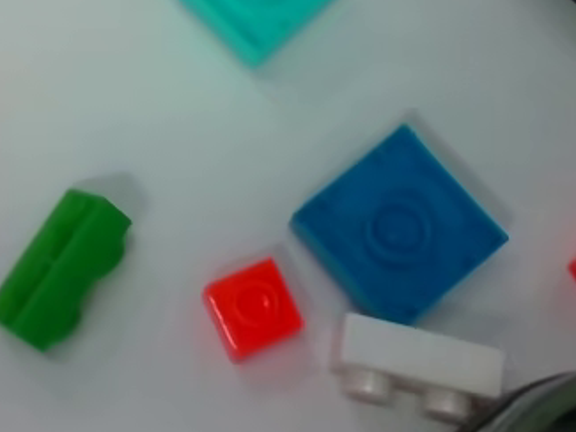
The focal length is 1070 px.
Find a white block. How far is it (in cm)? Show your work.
Location: (380, 356)
Opposite edges: (333, 351), (501, 390)
Size in pixels = sqrt((501 - 333)^2 + (390 - 351)^2) = 172 px
Real size ≈ 3.2 cm
Distance = focal length * real size / size in pixels = 1070 * 3.2 / 172 = 19.9 cm
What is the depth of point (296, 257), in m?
0.226
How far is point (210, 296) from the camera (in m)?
0.218
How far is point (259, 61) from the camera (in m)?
0.237
